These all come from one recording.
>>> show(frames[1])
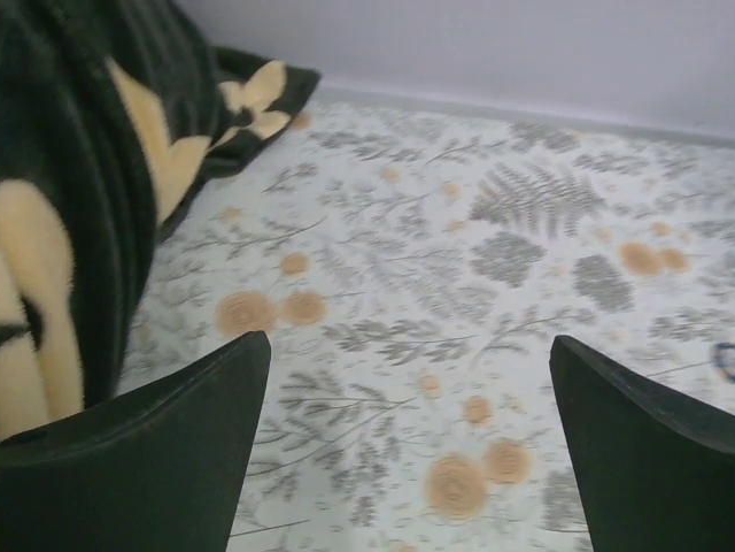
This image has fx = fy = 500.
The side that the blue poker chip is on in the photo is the right.
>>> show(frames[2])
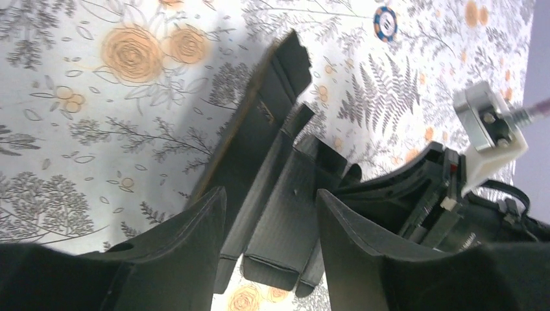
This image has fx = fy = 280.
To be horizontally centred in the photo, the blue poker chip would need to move left.
